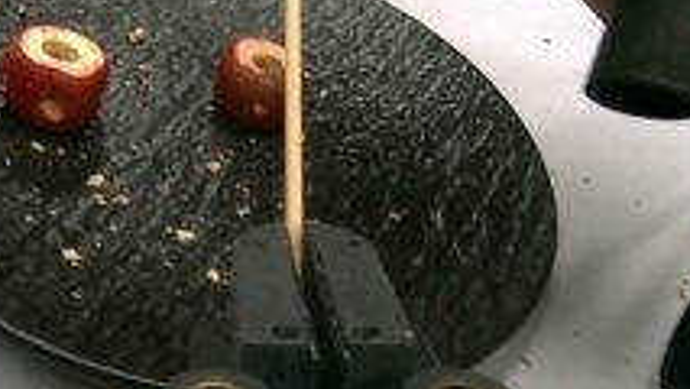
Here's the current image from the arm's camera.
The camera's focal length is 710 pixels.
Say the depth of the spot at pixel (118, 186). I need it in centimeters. 18.8
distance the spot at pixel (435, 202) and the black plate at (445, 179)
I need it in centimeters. 1.2
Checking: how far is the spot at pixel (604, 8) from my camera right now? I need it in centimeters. 18.1
